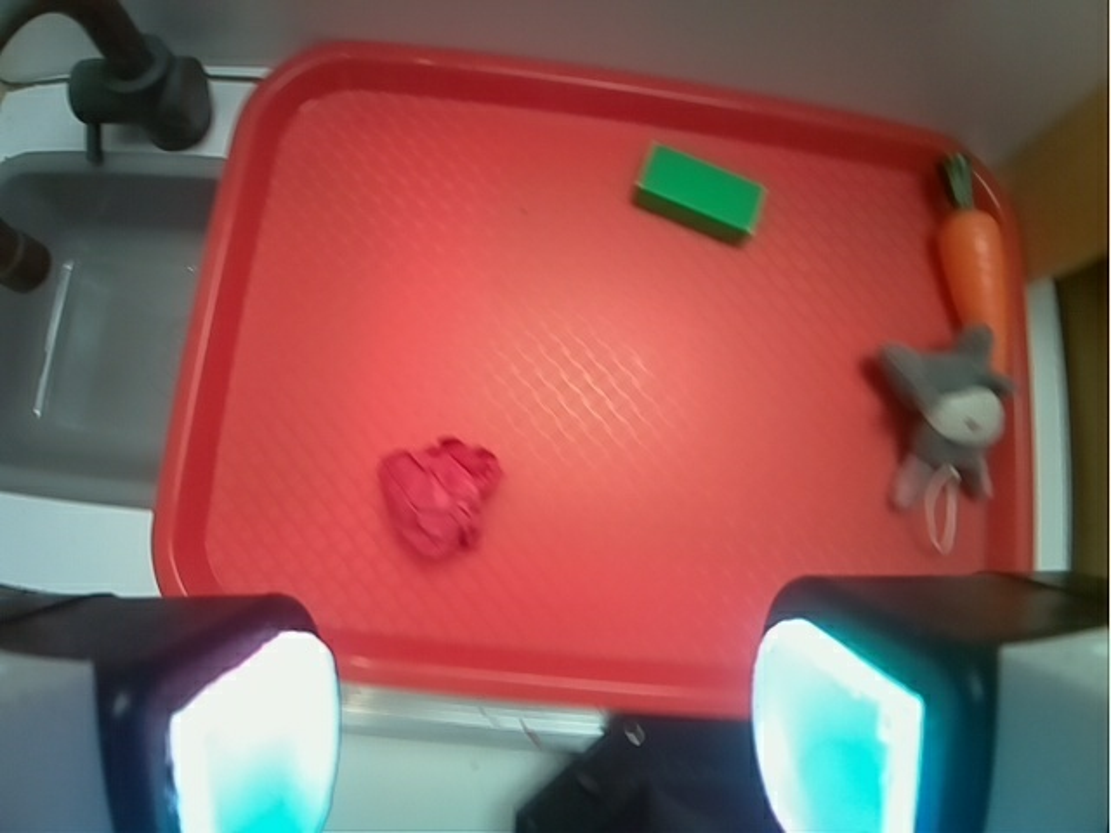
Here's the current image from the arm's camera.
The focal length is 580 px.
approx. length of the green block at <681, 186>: 7 centimetres.
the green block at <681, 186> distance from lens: 32 centimetres.
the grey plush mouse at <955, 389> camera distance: 28 centimetres.
